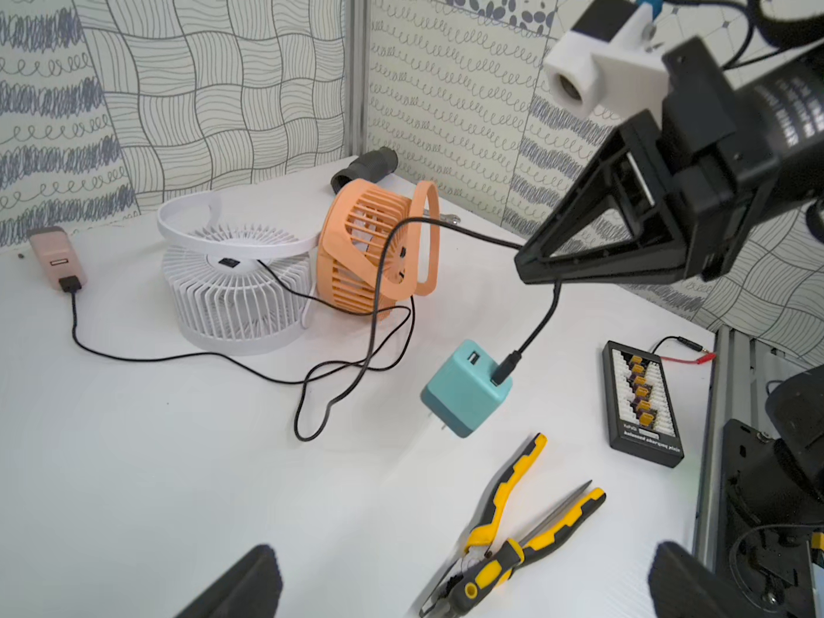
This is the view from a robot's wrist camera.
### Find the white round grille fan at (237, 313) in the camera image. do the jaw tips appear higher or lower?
Lower

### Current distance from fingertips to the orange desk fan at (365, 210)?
About 34.2 centimetres

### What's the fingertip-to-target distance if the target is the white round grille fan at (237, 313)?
About 33.9 centimetres

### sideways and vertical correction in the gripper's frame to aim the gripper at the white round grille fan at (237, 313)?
Left by 20.5 centimetres, down by 5.0 centimetres

